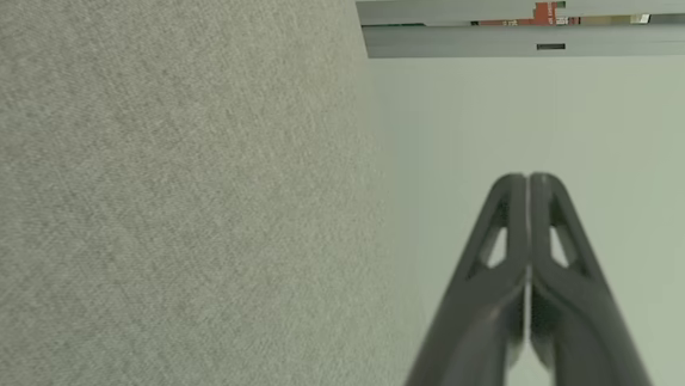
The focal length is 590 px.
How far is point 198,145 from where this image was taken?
240 millimetres

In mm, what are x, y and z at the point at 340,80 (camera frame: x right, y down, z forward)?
(0, -68, 364)

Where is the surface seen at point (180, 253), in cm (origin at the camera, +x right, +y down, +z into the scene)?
(-5.5, 2.1, 23.3)

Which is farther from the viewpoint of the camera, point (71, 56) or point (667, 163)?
point (667, 163)

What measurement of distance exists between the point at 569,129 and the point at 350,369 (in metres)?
0.486

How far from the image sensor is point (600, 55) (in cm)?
64.5

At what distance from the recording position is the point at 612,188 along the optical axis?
74.8 cm

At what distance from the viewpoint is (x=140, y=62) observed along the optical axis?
0.698 feet

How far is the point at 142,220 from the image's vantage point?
0.217 meters

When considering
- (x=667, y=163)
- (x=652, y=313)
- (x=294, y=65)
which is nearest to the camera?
(x=294, y=65)

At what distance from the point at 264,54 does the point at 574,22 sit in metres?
0.490

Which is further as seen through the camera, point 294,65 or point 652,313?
point 652,313

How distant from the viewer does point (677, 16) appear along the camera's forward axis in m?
0.602

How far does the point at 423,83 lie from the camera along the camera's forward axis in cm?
74.2

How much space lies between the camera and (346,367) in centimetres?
36.7

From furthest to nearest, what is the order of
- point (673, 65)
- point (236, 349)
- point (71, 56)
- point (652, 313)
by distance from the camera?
point (652, 313) → point (673, 65) → point (236, 349) → point (71, 56)

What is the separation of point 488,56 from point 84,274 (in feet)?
1.926

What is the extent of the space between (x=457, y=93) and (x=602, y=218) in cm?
28.1

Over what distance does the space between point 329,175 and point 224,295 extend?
11.1 centimetres

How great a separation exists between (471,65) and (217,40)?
51.0 cm

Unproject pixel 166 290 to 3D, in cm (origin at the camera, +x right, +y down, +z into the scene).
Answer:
(-5.8, 3.3, 22.6)

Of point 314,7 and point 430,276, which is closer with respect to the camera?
point 314,7

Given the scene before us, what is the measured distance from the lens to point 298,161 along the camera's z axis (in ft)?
1.029
